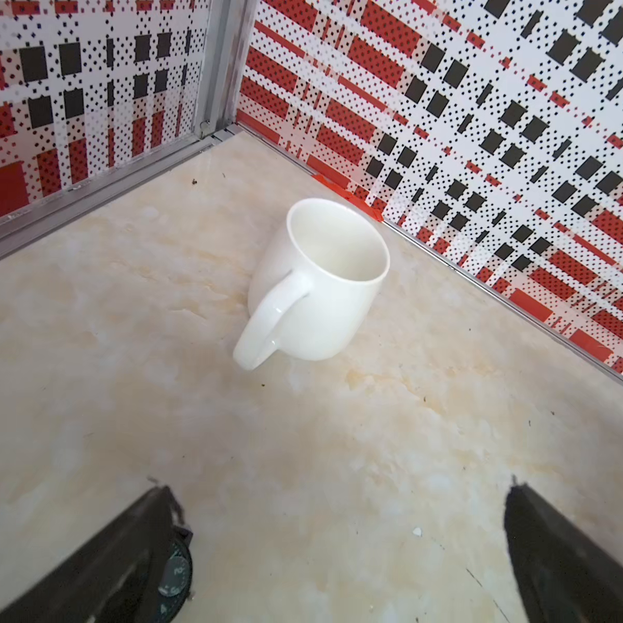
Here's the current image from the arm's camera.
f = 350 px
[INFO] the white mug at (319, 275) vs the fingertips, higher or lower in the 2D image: higher
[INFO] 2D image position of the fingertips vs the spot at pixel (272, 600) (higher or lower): higher
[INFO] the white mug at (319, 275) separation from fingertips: 14.0 cm
